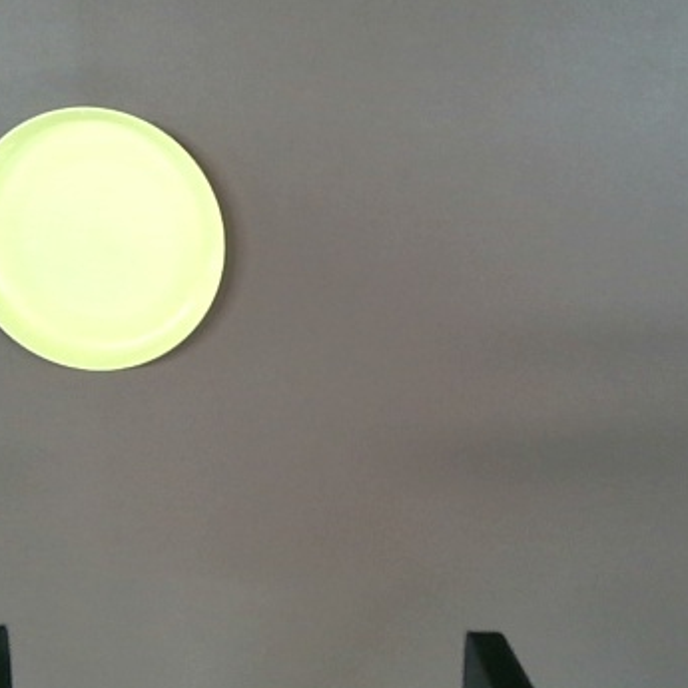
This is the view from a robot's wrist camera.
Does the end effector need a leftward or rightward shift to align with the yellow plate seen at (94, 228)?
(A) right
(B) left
(B) left
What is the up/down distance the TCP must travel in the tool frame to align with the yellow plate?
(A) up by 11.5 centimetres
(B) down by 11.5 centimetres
(A) up by 11.5 centimetres
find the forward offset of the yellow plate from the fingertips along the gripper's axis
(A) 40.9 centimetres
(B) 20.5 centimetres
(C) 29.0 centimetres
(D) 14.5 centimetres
(A) 40.9 centimetres
